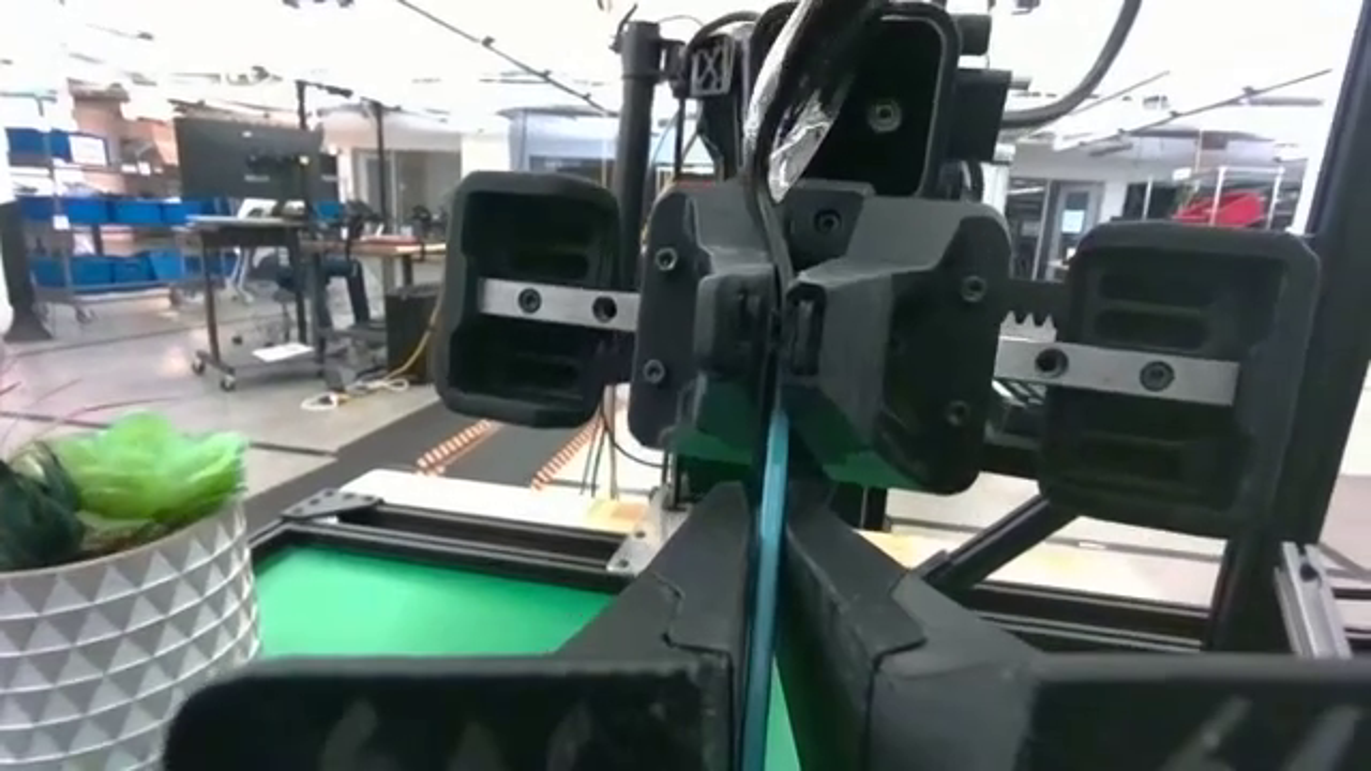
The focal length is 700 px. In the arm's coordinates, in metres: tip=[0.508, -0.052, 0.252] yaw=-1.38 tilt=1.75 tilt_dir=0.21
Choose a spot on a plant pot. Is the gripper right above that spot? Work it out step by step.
Plant pot: pixel (125, 624)
Going straight down, the gripper lands at: (755, 512)
Error right in the image ~ -0.257 m
Error up in the image ~ 0.185 m (measured in the arm's xy plane; from this camera angle, the point appears below the landing spot)
Image right, in the arm's axes = (cos(yaw), sin(yaw)) = (cos(-1.38), sin(-1.38)) = (0.190, -0.982)
Image up, in the arm's axes = (-sin(yaw), cos(yaw)) = (0.982, 0.190)
Move = error right * image right + error up * image up = -0.257 * (0.190, -0.982) + 0.185 * (0.982, 0.190) = (0.133, 0.288) m
Goal = tip + move = (0.508, -0.052) + (0.133, 0.288) = (0.641, 0.236) m
Length of the move = sqrt(0.133**2 + 0.288**2) = 0.317 m
Lined up (within 0.02 m)? 0.317 >= 0.02, so no
